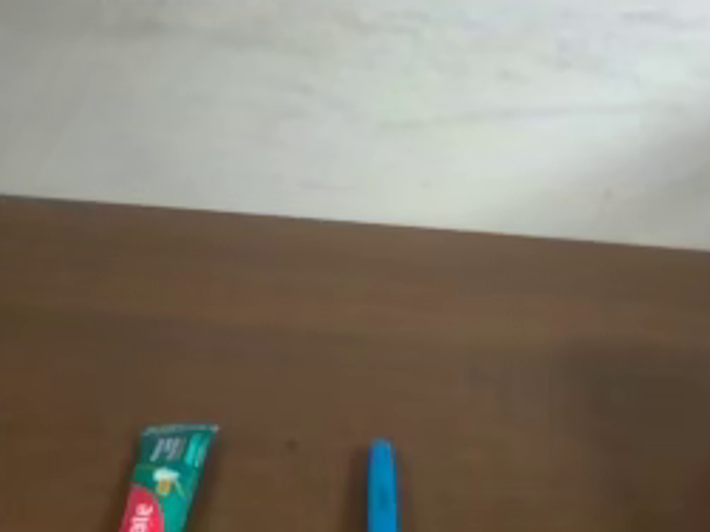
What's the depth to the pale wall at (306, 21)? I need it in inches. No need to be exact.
Looks like 23in.
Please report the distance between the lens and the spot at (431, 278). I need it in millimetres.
About 564mm.
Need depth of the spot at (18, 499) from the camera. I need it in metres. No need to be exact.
Looks like 0.35m.
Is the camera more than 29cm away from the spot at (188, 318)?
Yes.
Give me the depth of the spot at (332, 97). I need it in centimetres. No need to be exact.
I'd say 60cm.
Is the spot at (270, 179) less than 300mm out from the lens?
No.
